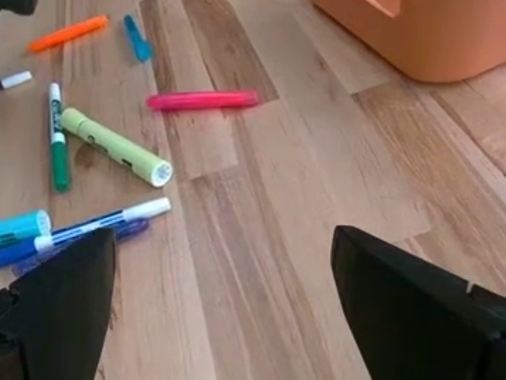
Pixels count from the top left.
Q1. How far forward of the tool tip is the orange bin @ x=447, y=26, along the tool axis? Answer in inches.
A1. 6.8 in

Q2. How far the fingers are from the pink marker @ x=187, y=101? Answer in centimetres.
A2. 25.3 cm

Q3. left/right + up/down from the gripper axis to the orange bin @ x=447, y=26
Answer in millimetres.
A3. right: 136 mm; up: 39 mm

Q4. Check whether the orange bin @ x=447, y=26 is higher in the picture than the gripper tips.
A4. yes

